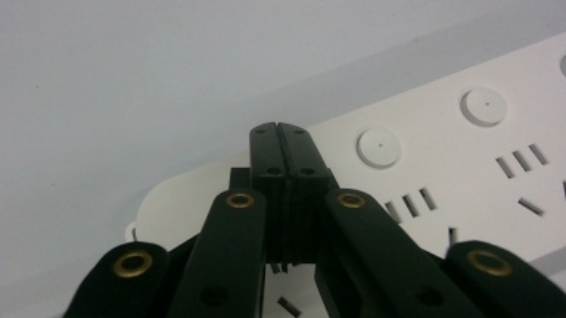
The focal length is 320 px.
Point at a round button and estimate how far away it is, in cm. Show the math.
Position in the image: (484, 106)
Edge pixels: (462, 107), (506, 107)
Span in pixels = 506 - 462 = 44 px
True span ≈ 1.5 cm
Distance = focal length · true span / span in pixels = 320 · 1.5 / 44 = 10.9 cm
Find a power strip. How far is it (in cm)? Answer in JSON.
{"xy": [450, 149], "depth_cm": 11.2}
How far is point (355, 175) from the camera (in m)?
0.111
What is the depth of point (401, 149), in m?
0.113
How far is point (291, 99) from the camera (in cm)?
15.9
